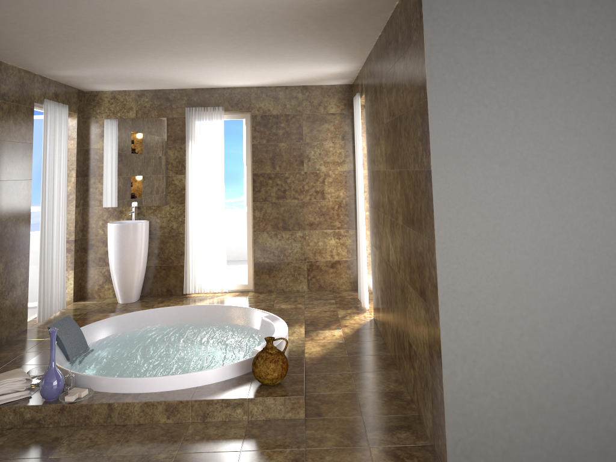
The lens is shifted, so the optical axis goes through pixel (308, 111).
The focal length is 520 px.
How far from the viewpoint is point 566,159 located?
260 cm

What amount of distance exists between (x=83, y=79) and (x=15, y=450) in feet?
12.3

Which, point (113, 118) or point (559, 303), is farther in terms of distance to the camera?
point (113, 118)

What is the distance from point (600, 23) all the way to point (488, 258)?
1.33 meters

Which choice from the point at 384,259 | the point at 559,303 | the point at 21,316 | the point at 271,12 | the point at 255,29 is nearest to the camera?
the point at 559,303

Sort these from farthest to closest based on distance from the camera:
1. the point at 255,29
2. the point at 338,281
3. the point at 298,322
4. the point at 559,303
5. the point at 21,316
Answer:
1. the point at 338,281
2. the point at 21,316
3. the point at 298,322
4. the point at 255,29
5. the point at 559,303

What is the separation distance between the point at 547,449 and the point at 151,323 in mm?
3420

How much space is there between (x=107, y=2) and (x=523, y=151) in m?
2.54

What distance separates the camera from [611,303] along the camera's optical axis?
253 centimetres

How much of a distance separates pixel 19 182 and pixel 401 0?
397 centimetres

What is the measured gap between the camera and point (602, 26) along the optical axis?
2.68 meters

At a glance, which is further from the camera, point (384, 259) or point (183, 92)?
point (183, 92)

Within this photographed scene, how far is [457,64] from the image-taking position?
2.65 meters

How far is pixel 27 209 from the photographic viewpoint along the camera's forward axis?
16.6 feet

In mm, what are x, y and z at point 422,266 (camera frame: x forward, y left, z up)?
(2849, -628, -851)

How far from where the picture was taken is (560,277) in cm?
254

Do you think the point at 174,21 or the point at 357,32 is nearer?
the point at 174,21

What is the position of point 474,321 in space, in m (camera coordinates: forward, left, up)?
(2.51, -0.80, -1.02)

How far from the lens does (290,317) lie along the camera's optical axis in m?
4.71

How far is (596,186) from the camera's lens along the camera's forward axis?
8.49 ft

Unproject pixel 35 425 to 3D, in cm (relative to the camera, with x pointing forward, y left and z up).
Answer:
(302, 158, -183)

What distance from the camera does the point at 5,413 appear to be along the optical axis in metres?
3.03

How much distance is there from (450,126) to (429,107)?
0.14 m
